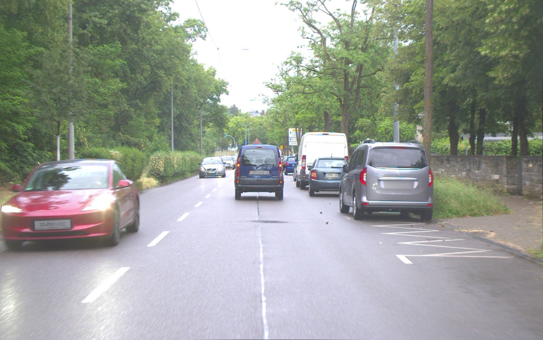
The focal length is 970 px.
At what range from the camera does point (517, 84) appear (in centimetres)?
2765

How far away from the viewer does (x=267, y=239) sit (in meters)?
17.1

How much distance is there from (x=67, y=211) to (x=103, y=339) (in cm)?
808

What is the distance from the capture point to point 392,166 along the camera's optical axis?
71.9ft

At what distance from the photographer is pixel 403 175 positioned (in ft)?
71.7

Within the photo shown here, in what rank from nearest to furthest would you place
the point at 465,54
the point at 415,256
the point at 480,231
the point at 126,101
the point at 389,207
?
the point at 415,256 < the point at 480,231 < the point at 389,207 < the point at 465,54 < the point at 126,101

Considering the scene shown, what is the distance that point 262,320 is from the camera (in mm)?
8845

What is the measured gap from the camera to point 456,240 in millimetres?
17320

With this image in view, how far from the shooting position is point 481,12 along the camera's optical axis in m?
32.5

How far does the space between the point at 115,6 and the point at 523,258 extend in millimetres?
54020

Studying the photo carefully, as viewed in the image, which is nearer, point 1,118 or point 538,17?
point 538,17

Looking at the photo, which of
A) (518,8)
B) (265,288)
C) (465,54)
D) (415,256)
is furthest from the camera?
(465,54)

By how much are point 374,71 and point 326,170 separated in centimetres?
2316

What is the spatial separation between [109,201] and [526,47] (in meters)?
14.3

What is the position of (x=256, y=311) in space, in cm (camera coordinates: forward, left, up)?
(935, 12, -139)

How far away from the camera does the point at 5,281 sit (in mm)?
11543

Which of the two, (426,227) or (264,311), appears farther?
(426,227)

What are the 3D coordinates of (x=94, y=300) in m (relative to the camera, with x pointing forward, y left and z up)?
(9.96, 1.80, -1.36)

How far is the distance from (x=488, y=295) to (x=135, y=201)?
8.36 meters

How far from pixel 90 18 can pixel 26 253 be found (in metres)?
51.8

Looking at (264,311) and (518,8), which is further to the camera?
(518,8)

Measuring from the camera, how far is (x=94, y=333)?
26.6ft

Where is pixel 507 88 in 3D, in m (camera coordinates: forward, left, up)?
(32.84, -8.07, 2.62)
